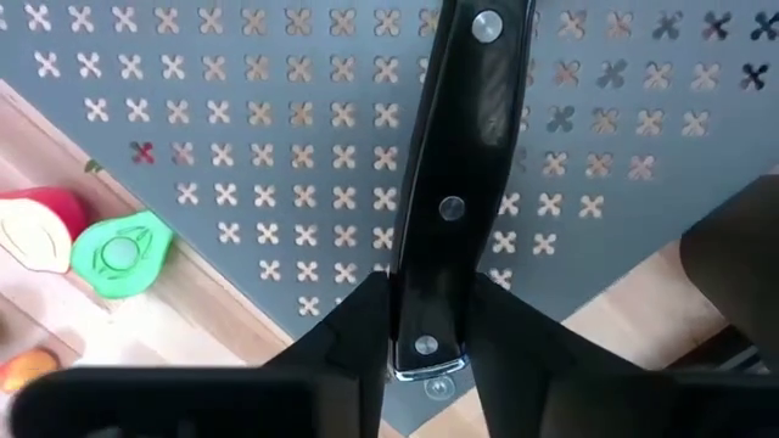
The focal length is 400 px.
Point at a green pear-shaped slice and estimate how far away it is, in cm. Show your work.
Pixel: (119, 248)
Edge pixels: (96, 224), (152, 280)
Span in the image = √((152 - 96)² + (280 - 224)²) = 79 px
Real span ≈ 4.8 cm
Distance from the camera = focal length × real span / span in the image = 400 × 4.8 / 79 = 24.3 cm
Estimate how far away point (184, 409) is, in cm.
3.4
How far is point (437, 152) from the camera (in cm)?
8.3
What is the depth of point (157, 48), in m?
0.102
